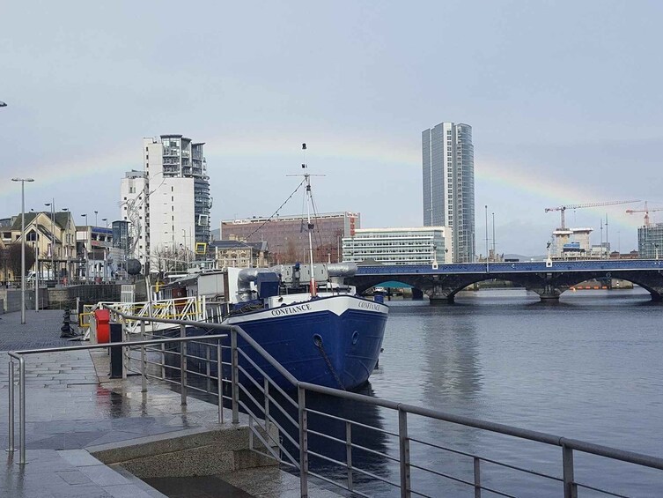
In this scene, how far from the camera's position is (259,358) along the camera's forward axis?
2906 cm

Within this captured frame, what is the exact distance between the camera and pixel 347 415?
25312mm

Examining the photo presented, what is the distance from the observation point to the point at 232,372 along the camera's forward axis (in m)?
10.6

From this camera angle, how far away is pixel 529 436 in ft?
20.4

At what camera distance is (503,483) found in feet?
57.0

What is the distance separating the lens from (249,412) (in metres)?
10.9

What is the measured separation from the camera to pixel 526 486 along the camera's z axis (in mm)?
17075

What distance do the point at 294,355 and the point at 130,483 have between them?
20.0 m

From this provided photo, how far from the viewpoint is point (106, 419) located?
1208 centimetres

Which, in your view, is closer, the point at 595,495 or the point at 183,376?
the point at 183,376

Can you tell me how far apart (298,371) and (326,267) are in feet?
28.6

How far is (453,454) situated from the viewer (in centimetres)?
2061

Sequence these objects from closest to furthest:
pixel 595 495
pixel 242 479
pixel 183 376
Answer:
1. pixel 242 479
2. pixel 183 376
3. pixel 595 495

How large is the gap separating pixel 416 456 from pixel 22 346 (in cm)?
1697

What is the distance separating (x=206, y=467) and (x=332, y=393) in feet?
9.40

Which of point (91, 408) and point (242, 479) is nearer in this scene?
point (242, 479)

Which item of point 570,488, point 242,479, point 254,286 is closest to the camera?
point 570,488

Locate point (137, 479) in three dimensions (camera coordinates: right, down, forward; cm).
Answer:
(-193, 229, 876)

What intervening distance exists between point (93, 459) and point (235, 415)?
7.23 feet

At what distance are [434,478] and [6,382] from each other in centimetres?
866

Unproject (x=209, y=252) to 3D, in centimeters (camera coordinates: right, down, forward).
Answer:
(-1035, 30, 7506)

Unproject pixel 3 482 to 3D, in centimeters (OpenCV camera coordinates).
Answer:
(-316, 225, 844)

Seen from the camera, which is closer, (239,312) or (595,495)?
(595,495)
